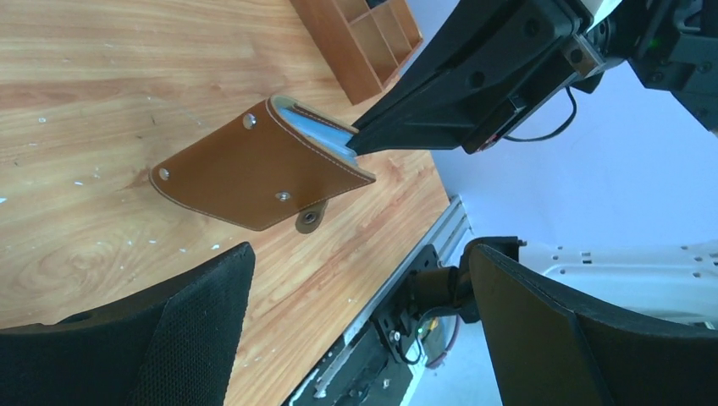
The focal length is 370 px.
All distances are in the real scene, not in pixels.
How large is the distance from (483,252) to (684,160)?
24.86 inches

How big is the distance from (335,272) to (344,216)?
6.8 centimetres

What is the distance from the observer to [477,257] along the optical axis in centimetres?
14.2

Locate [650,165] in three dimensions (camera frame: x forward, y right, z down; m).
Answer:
(0.589, 0.465, -0.067)

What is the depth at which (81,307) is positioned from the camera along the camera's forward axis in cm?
20.4

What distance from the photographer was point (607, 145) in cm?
60.7

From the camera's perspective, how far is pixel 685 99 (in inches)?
8.76

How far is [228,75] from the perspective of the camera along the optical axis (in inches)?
13.10

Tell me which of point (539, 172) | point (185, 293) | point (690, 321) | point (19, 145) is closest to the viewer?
point (185, 293)

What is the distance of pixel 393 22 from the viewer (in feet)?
1.858

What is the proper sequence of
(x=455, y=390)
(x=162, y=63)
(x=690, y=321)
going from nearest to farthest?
(x=162, y=63), (x=690, y=321), (x=455, y=390)

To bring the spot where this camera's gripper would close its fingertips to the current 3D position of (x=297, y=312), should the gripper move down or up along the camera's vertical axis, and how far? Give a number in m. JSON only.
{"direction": "down", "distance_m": 0.077}

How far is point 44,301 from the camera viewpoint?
0.630 ft

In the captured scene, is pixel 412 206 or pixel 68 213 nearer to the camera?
pixel 68 213

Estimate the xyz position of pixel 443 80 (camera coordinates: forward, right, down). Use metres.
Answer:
(0.190, 0.040, -0.066)

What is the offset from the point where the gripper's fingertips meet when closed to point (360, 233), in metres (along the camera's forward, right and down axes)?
(0.292, -0.006, 0.013)

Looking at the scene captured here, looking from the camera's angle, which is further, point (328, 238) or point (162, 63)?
point (328, 238)

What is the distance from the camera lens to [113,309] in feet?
0.266

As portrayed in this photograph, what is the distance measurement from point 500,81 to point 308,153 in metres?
0.110

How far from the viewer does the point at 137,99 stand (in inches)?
10.20

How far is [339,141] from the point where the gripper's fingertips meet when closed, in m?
0.075

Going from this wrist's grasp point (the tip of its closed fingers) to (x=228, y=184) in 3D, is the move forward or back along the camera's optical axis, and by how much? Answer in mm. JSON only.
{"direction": "forward", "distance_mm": 59}

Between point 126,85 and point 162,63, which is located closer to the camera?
point 126,85

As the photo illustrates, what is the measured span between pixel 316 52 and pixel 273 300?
31.2cm

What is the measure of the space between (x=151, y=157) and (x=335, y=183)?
0.482 ft

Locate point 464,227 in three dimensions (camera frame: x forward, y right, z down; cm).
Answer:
(72.9, 19.7, 4.2)

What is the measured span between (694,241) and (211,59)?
75.8 cm
